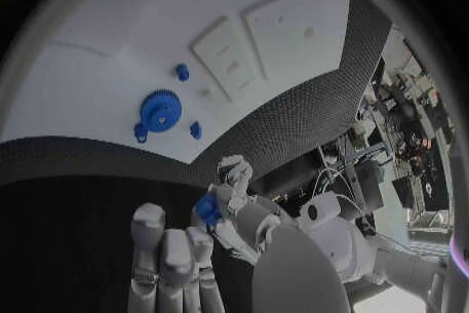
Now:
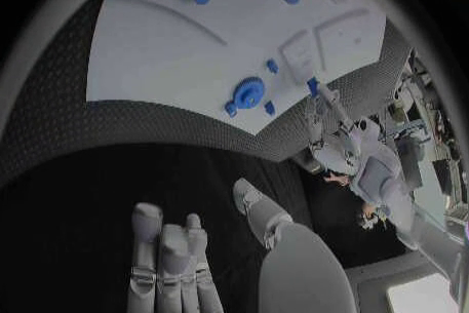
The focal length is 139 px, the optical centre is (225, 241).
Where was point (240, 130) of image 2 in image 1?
[168, 159]
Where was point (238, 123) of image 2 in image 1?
[162, 151]
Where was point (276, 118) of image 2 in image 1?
[212, 144]
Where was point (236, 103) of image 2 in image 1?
[145, 124]
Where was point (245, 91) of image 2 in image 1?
[152, 109]
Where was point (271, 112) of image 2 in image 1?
[196, 136]
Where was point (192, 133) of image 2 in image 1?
[107, 164]
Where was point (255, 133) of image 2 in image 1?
[188, 162]
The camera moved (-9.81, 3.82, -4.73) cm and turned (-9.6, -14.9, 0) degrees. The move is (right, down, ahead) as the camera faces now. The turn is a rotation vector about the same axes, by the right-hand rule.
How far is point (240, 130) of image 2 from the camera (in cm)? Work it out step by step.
In image 1: (168, 159)
Lens distortion: too large to triangulate
Depth by eye ≈ 32.7 cm
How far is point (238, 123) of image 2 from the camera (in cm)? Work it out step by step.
In image 1: (162, 151)
Lens distortion: too large to triangulate
Depth by eye ≈ 29.3 cm
